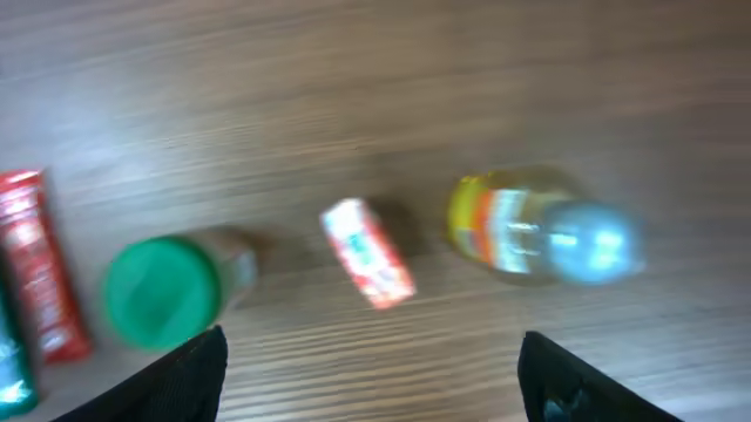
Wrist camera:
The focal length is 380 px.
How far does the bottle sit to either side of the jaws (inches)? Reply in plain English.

Looks like 2.5 inches to the right.

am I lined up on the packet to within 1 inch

nope

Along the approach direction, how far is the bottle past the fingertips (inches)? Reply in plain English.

2.5 inches in the pointing direction.

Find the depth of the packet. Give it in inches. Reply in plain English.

Somewhere near 9.7 inches.

